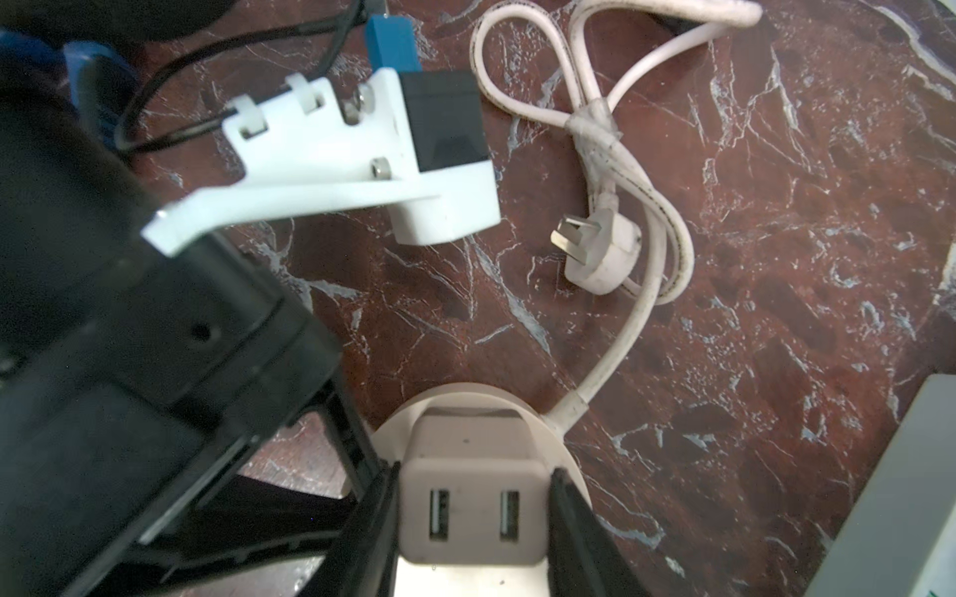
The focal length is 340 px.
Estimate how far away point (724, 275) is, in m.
0.189
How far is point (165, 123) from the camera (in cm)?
17.8
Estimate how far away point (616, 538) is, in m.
0.161
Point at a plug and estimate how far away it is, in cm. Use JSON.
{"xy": [599, 241], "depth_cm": 15.1}
